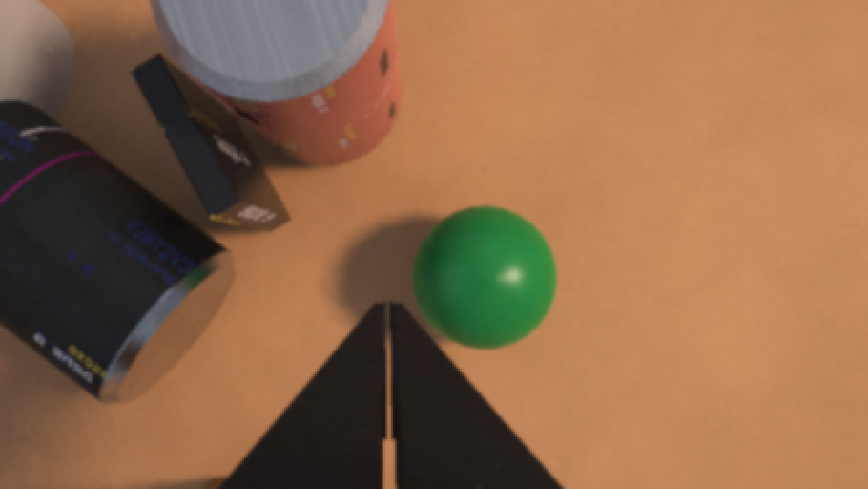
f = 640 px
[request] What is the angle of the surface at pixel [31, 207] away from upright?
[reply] 68°
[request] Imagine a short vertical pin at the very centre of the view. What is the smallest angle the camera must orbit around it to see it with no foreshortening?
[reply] 88°
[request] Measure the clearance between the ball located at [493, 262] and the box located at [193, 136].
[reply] 5.8 cm
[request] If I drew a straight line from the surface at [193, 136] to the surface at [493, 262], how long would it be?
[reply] 11.0 cm
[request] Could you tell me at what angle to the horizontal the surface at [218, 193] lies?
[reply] 0°
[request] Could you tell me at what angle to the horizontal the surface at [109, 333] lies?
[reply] 5°
